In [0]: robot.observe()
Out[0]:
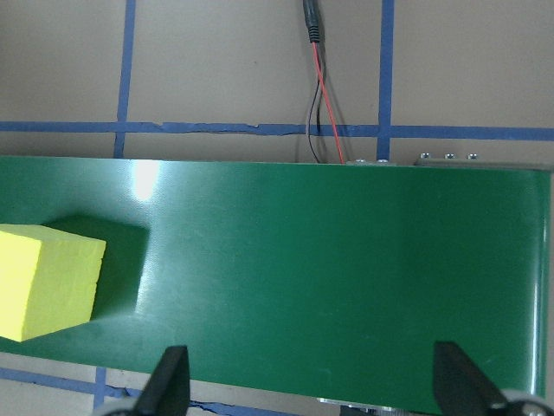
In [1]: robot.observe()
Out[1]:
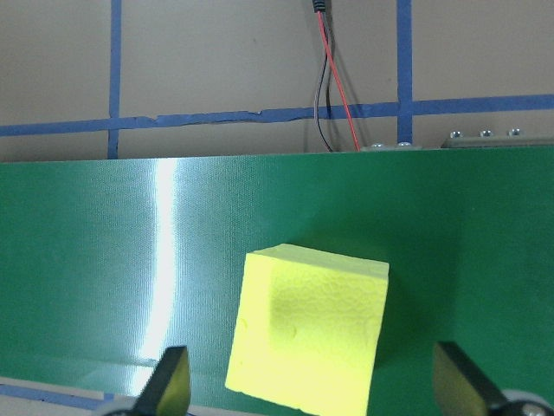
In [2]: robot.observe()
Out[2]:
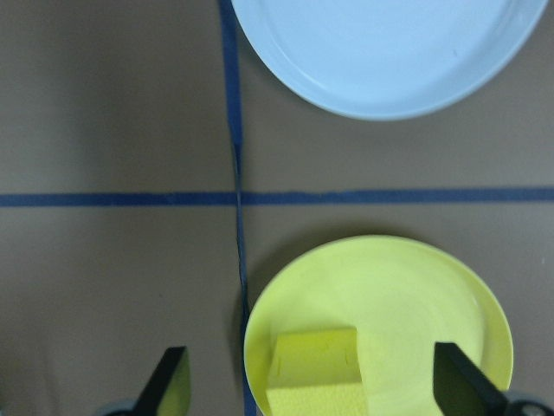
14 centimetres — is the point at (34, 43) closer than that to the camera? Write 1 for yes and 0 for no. 0
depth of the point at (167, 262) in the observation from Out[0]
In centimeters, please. ~27.9 centimetres
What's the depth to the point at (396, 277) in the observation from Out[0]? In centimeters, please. ~24.9 centimetres
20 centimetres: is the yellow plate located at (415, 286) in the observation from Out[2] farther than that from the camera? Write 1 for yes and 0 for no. 1
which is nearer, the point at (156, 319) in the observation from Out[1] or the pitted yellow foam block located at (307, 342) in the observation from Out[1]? the pitted yellow foam block located at (307, 342) in the observation from Out[1]
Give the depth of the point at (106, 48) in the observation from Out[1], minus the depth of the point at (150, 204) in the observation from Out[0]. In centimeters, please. 6.0 centimetres
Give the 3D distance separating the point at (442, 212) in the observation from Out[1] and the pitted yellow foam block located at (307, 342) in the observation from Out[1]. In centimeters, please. ~10.1 centimetres
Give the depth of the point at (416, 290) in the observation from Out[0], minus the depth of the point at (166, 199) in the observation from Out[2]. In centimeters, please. -5.5 centimetres
